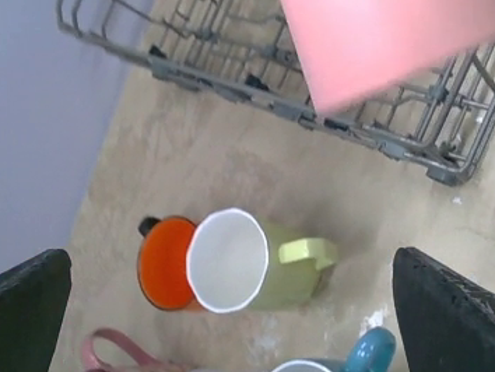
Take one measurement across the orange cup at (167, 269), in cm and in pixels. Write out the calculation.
Real size: about 8.6 cm
Endpoints: (164, 219), (170, 311)
Apparent size = sqrt((170 - 164)^2 + (311 - 219)^2) = 92 px
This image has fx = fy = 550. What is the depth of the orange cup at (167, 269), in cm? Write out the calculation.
Depth = focal length * real size / apparent size = 550 * 8.6 / 92 = 51.4 cm
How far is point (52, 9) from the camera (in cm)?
63.7
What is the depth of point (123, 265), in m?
0.665
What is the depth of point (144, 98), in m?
0.711
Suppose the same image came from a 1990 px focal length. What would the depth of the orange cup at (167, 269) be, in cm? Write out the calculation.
Depth = focal length * real size / apparent size = 1990 * 8.6 / 92 = 186.0 cm
